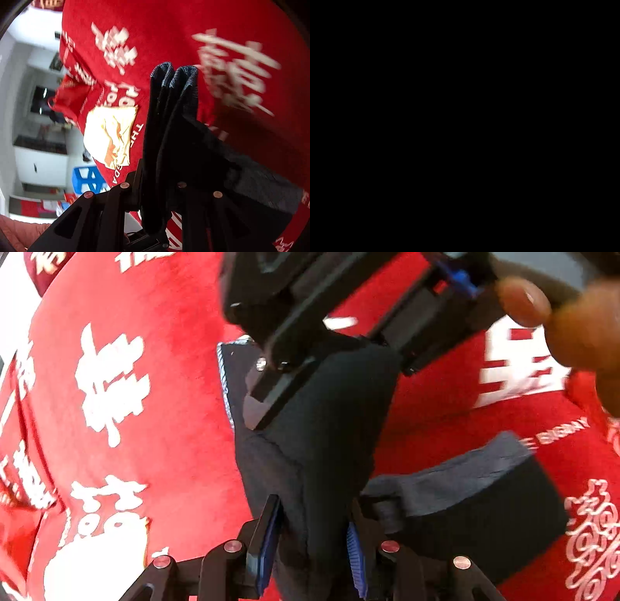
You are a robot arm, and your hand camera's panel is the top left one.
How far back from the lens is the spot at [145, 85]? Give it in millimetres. 403 millimetres
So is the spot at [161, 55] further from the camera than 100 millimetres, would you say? yes
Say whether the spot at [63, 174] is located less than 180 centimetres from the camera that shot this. no
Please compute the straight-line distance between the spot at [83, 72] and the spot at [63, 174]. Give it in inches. 162.0 inches
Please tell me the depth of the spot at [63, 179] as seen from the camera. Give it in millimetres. 3269 millimetres
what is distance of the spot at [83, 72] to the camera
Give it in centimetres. 84.2 centimetres
